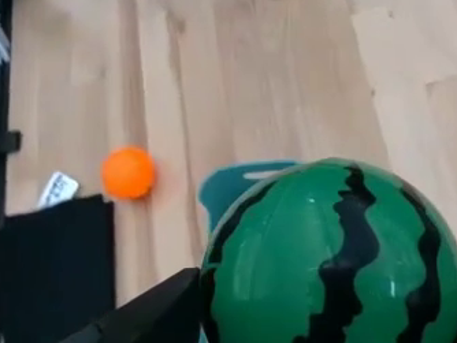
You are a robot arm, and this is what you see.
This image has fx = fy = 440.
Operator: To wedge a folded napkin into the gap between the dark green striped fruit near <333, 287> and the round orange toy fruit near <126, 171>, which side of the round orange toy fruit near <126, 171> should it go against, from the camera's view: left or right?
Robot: right
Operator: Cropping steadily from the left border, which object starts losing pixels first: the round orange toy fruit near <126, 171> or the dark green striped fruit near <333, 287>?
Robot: the round orange toy fruit
